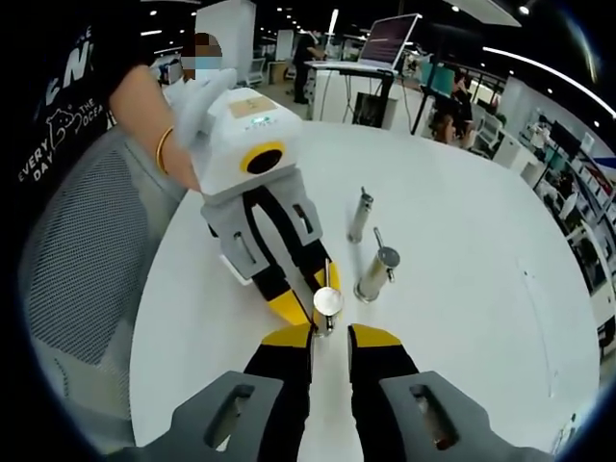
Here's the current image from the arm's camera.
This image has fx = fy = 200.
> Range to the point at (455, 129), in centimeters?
about 162.8 cm
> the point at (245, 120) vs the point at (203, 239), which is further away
the point at (203, 239)
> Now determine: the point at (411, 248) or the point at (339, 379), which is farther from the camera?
the point at (411, 248)
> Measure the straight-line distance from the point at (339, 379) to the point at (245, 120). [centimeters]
about 19.5 cm
